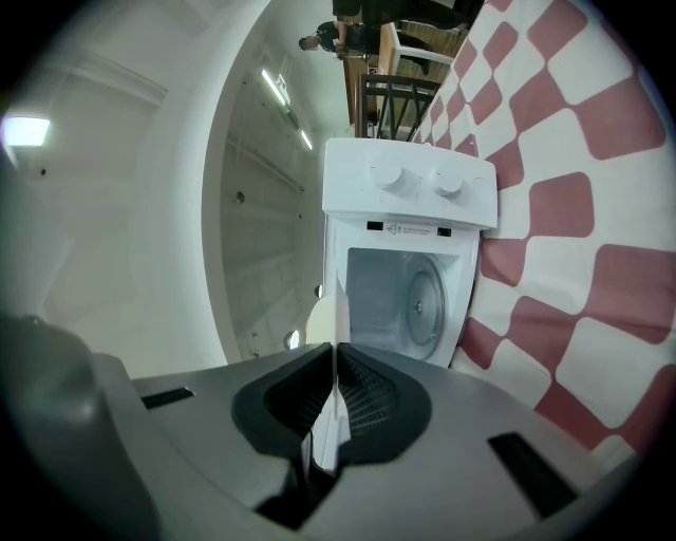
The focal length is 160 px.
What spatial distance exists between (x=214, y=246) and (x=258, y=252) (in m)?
2.385

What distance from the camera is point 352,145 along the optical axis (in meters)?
0.169

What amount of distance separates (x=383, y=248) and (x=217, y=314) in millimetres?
1580

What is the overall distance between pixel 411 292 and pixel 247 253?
3404 millimetres

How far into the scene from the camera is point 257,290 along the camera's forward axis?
3427mm

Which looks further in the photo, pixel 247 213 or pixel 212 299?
pixel 247 213

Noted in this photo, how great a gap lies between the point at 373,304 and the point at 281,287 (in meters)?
4.414

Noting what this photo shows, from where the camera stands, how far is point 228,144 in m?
1.999

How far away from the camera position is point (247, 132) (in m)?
2.323

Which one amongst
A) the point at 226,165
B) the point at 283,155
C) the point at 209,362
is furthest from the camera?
the point at 283,155

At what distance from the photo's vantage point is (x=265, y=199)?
342.5 cm

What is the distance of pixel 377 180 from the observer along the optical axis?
160 mm

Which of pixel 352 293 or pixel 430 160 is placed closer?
pixel 430 160

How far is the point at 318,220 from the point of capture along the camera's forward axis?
529.5cm

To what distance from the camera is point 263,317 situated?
3568mm

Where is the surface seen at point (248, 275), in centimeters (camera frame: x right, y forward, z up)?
(-193.4, 312.4, -19.6)

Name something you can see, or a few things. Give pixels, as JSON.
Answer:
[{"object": "round glass turntable", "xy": [423, 308]}]

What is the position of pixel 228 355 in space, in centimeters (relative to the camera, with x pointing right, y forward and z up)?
(-110.9, 128.3, -89.6)
